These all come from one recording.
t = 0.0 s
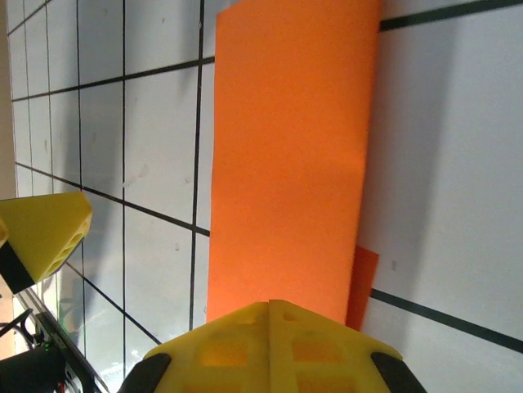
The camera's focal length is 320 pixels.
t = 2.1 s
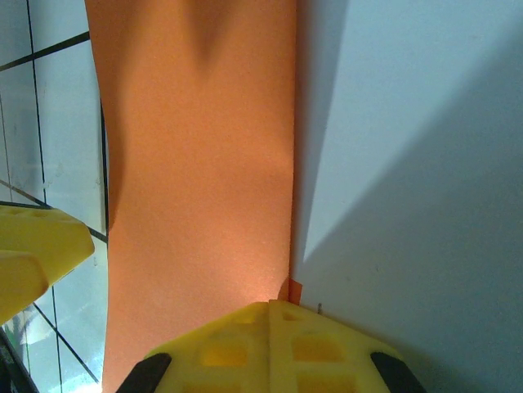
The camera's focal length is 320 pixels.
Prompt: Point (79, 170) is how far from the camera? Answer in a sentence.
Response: The camera is 17.9 cm from point (79, 170).

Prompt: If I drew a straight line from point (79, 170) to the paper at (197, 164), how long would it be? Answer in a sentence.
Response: I get 10.8 cm.

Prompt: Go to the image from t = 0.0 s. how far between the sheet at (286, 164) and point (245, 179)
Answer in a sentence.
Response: My estimate is 2.8 cm.

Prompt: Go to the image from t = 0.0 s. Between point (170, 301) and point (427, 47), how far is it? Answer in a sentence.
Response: I get 21.3 cm.

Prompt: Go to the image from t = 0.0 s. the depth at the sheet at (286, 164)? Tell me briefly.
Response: Looks like 14.8 cm.

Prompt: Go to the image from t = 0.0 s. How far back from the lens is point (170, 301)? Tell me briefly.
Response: About 23.1 cm.

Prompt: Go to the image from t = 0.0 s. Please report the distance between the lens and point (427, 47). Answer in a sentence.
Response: It's about 10.7 cm away.

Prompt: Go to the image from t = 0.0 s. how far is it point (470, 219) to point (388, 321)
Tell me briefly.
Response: roughly 4.9 cm

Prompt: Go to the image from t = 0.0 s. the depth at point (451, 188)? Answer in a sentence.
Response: It's roughly 10.5 cm from the lens.

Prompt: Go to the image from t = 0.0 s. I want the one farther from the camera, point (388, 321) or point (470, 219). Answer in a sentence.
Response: I think point (388, 321).

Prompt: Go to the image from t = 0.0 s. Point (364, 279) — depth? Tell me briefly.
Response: Depth: 12.8 cm.

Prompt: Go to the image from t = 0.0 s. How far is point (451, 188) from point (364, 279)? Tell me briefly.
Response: About 4.7 cm, straight-line.

